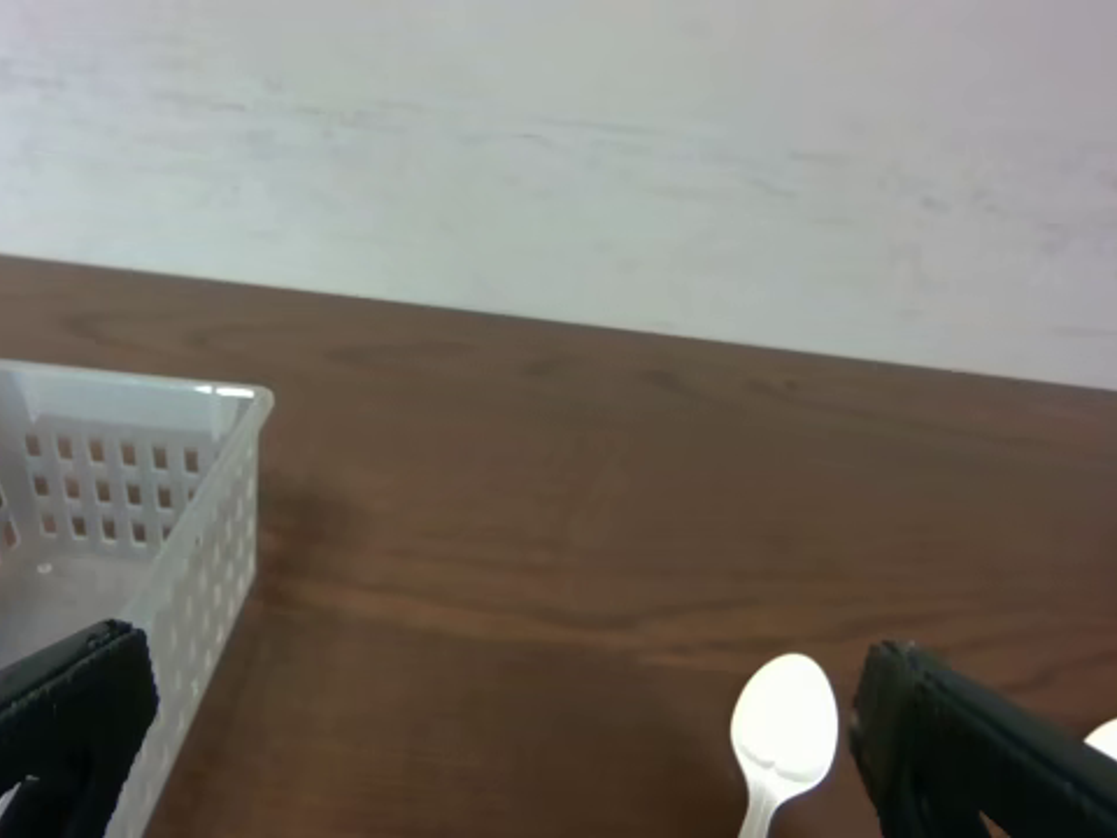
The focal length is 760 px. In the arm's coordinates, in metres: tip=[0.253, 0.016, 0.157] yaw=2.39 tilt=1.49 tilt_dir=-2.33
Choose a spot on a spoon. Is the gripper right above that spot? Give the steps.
Spoon: pixel (778, 734)
Going straight down, the gripper lands: below the picture
Offset right in the picture ≈ 0.111 m
Offset up in the picture ≈ 0.123 m
Picture right, in the arm's axes = (cos(yaw), sin(yaw)) = (cos(2.39), sin(2.39)) = (-0.731, 0.683)
Picture up, in the arm's axes = (-sin(yaw), cos(yaw)) = (-0.683, -0.731)
Move = offset right × picture right + offset up × picture up = 0.111 × (-0.731, 0.683) + 0.123 × (-0.683, -0.731) = (-0.165, -0.014) m
New position = tip + move = (0.253, 0.016) + (-0.165, -0.014) = (0.088, 0.002) m
Distance to move = √((-0.165)² + (-0.014)²) = 0.166 m
Lined up (within 0.02 m)? 0.166 ≥ 0.02, so no
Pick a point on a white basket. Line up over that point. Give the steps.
White basket: pixel (40, 524)
Going straight down, the gripper lands: below the picture
Offset right in the picture ≈ -0.198 m
Offset up in the picture ≈ 0.202 m
Picture right, in the arm's axes = (cos(yaw), sin(yaw)) = (cos(2.39), sin(2.39)) = (-0.731, 0.683)
Picture up, in the arm's axes = (-sin(yaw), cos(yaw)) = (-0.683, -0.731)
Move = offset right × picture right + offset up × picture up = -0.198 × (-0.731, 0.683) + 0.202 × (-0.683, -0.731) = (0.007, -0.283) m
New position = tip + move = (0.253, 0.016) + (0.007, -0.283) = (0.260, -0.267) m
Distance to move = √(0.007² + (-0.283)²) = 0.283 m
Lined up before moving (within 0.02 m)? 0.283 ≥ 0.02, so no
